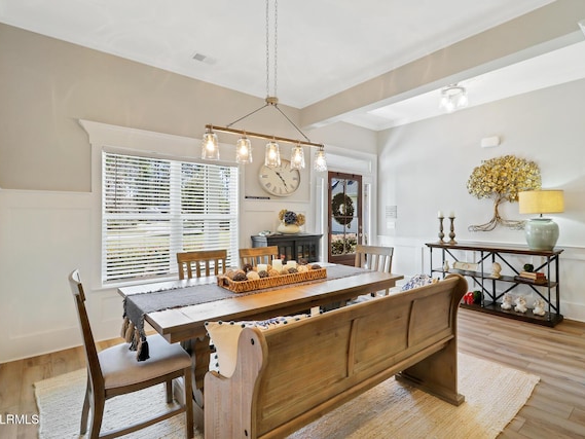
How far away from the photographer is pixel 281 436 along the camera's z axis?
136 cm

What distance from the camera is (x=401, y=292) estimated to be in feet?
6.22

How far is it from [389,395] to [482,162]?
3798 mm

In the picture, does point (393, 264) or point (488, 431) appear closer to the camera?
point (488, 431)

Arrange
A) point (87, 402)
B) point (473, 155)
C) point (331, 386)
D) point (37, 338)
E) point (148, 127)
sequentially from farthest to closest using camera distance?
point (473, 155)
point (148, 127)
point (37, 338)
point (87, 402)
point (331, 386)

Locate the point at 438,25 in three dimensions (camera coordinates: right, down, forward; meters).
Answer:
(1.32, -1.76, 2.91)

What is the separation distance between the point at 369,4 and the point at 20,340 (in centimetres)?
421

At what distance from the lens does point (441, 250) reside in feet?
16.9

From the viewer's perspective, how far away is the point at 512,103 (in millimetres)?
4462

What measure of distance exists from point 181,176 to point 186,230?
0.66m

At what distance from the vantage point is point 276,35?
3.04m

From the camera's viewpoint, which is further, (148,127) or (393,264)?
(393,264)

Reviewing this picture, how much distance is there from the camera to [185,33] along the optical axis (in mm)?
2996

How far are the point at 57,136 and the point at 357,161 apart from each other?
453cm

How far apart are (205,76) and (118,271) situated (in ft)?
8.16

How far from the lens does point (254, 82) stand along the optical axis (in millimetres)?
4086

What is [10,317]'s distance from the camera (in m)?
2.80

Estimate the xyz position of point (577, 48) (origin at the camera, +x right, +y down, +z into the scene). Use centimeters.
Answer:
(297, -178, 337)

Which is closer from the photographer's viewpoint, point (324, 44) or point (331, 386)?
point (331, 386)

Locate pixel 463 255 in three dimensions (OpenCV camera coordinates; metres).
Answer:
(2.59, 0.55, 4.89)

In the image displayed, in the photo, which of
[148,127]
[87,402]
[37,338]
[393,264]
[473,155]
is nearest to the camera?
[87,402]

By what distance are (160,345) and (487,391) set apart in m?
2.38

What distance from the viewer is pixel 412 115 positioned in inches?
217
